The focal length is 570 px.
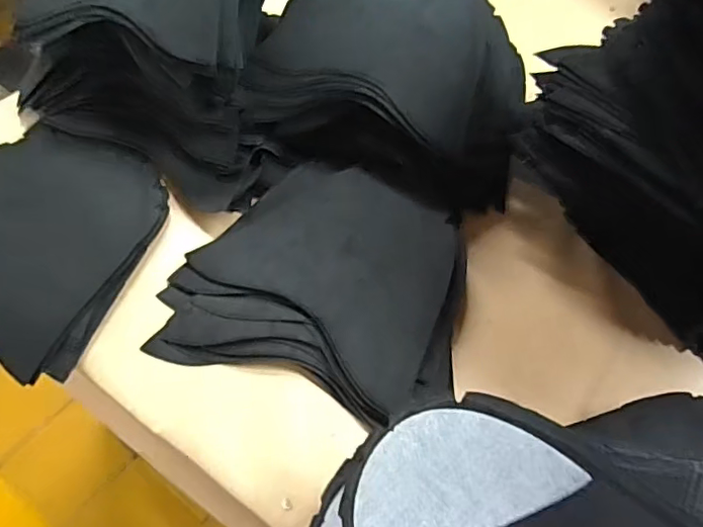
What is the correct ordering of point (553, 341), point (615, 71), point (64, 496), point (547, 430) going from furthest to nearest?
point (64, 496)
point (553, 341)
point (615, 71)
point (547, 430)

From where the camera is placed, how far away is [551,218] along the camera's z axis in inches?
25.10

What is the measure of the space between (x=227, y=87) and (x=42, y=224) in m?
0.24

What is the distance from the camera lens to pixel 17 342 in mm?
514

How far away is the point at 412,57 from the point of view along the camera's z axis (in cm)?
56.9

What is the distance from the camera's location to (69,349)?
20.56 inches

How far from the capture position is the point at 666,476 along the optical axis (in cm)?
31.8

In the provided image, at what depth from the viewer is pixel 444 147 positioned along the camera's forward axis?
0.57 meters

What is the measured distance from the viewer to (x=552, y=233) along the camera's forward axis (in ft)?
2.06

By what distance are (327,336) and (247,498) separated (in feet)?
0.48

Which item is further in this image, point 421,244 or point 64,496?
point 64,496

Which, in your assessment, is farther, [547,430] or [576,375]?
[576,375]

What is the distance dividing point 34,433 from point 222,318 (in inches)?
34.63

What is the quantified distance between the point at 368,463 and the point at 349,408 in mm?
112

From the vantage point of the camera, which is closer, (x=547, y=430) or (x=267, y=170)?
(x=547, y=430)

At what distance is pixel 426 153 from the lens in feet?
1.90

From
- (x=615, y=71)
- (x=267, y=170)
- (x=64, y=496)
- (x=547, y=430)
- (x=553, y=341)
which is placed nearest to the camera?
(x=547, y=430)

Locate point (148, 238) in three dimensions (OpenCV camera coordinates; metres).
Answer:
(-0.210, -0.027, 0.592)

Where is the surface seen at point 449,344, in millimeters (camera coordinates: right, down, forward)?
(93, 76, 540)

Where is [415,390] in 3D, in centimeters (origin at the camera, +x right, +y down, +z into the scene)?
(5.6, 11.1, 50.5)

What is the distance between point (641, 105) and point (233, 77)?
0.41 meters

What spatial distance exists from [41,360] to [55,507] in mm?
770

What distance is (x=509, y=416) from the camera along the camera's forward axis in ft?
1.14
